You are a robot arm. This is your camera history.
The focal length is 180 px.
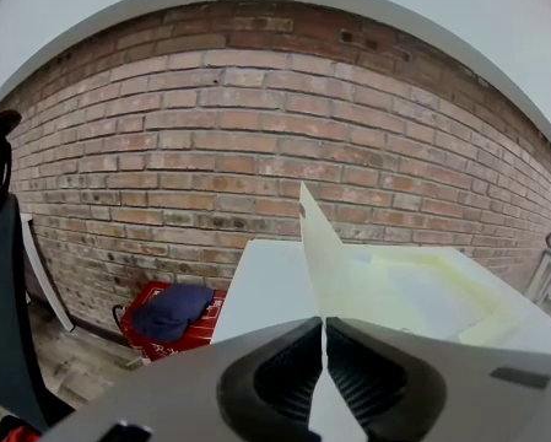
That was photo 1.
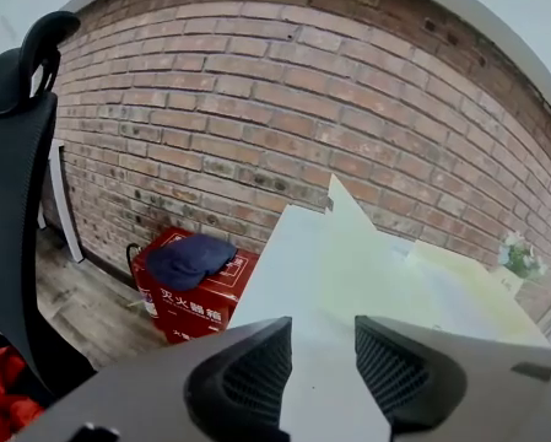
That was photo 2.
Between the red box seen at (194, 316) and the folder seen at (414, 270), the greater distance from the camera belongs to the red box.
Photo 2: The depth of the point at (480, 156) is 0.339 m.
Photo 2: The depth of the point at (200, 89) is 0.489 m.
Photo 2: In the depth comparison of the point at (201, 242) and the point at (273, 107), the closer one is the point at (273, 107).
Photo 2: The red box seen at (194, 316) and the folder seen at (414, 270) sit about 0.659 m from each other.
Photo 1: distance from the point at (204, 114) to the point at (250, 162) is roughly 0.193 m
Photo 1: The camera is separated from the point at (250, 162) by 0.521 m.
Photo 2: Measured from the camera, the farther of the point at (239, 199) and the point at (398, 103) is the point at (239, 199).
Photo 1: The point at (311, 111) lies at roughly 0.463 m from the camera.
